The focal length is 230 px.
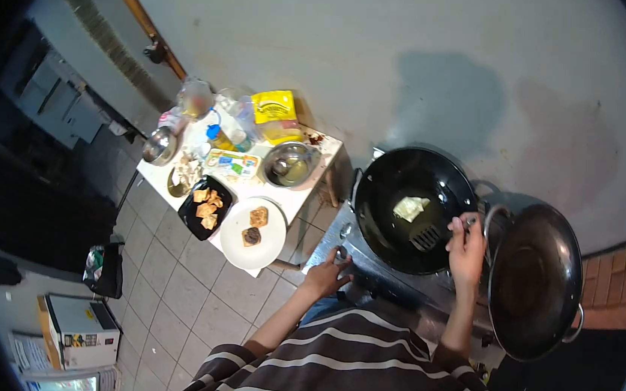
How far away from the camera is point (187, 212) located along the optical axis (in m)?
0.854

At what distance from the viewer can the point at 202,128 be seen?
40.75 inches

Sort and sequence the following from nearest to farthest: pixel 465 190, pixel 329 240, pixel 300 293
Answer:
pixel 300 293, pixel 465 190, pixel 329 240

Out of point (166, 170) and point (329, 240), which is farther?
point (166, 170)

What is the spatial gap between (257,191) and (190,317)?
4.188 feet

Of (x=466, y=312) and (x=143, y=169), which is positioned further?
(x=143, y=169)

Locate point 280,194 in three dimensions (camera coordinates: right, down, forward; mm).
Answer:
(-118, -5, 838)

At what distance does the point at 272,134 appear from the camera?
2.749ft

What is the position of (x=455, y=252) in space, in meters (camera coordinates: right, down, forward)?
(0.235, 0.093, 0.323)

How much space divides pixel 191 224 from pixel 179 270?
1.019 metres

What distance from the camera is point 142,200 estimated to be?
181.8 cm

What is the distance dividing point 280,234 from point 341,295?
30.0 cm

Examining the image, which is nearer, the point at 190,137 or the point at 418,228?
the point at 418,228

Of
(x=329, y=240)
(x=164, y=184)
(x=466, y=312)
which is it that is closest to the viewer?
(x=466, y=312)

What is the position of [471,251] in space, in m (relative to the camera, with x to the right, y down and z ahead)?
(0.253, 0.090, 0.300)

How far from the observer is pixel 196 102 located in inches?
39.93

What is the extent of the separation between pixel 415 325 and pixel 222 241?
0.706 metres

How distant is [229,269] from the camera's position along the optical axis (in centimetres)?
151.8

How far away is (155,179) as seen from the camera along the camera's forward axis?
0.981 m

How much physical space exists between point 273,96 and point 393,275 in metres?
0.660

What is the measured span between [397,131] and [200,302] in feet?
5.425

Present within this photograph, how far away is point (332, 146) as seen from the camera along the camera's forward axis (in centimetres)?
87.9

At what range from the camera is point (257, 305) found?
1.397 m
